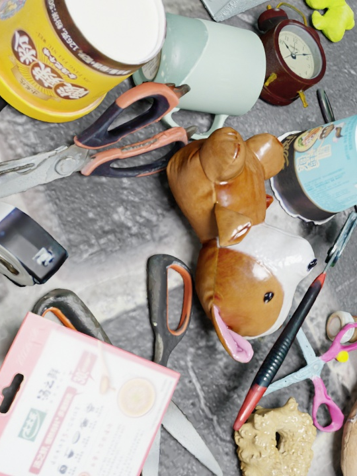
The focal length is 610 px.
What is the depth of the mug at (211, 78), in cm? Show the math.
Opposite edges: (251, 31), (191, 138)
Physical span ≈ 11.7 cm
Span in the image = √((251 - 191)² + (138 - 31)²) = 123 px
Distance from the camera = focal length · physical span / span in the image = 610 · 11.7 / 123 = 58.0 cm
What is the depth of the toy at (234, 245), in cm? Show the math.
Opposite edges: (185, 145), (249, 361)
Physical span ≈ 20.5 cm
Span in the image = √((249 - 185)² + (361 - 145)²) = 225 px
Distance from the camera = focal length · physical span / span in the image = 610 · 20.5 / 225 = 55.6 cm
